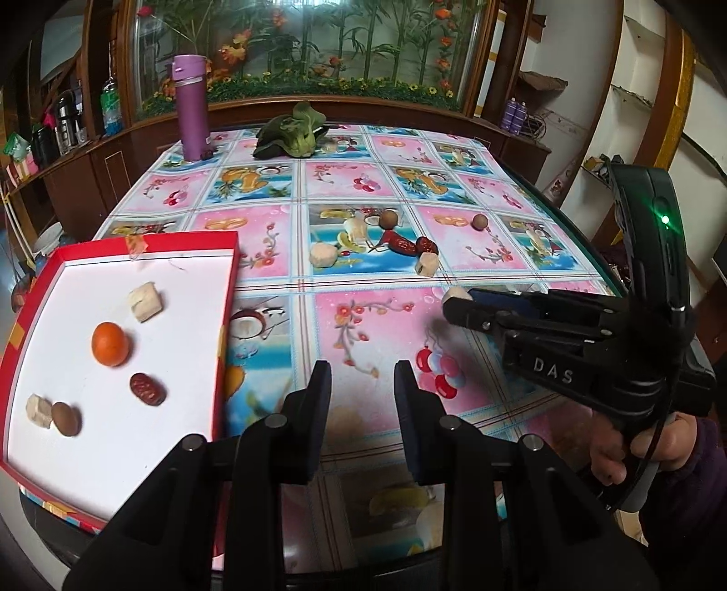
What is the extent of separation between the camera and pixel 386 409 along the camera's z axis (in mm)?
174

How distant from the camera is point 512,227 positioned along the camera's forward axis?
1.204 ft

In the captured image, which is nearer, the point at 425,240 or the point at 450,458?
the point at 450,458

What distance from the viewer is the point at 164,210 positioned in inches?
11.63

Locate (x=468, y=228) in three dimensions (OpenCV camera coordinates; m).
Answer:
(0.141, -0.093, 0.339)

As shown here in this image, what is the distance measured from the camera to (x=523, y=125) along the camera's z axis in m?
1.17

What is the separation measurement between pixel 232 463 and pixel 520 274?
13.06 inches

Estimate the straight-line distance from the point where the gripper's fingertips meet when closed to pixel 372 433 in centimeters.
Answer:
5.9

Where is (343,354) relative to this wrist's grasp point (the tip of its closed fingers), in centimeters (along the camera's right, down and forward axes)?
(-1.2, 0.5, 6.8)

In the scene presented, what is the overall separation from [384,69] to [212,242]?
1.34 m

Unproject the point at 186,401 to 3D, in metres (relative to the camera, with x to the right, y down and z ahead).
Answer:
(-0.115, 0.067, 0.149)

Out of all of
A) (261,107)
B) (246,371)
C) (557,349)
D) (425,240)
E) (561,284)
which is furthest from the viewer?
(261,107)

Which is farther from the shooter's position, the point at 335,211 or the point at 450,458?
the point at 335,211

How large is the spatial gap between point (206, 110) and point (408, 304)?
48.9 cm

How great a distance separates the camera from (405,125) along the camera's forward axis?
1.17 metres

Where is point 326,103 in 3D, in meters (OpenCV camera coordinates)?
(-0.149, -0.866, 1.012)

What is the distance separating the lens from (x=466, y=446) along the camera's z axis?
0.207ft

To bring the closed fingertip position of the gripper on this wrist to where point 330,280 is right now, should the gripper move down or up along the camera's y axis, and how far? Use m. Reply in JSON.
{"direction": "up", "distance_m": 0.052}

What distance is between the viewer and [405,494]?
135 mm

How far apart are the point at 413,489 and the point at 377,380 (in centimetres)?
7.9

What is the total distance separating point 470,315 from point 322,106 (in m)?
1.25

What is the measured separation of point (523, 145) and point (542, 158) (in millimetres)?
216

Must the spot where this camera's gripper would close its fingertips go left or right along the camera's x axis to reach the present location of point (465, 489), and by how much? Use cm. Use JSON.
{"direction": "right", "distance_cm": 2.4}

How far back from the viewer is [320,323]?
0.21 meters

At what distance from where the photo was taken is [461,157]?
1.754 ft

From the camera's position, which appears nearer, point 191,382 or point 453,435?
point 453,435

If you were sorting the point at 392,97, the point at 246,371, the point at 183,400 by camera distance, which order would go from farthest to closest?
the point at 392,97 > the point at 246,371 > the point at 183,400
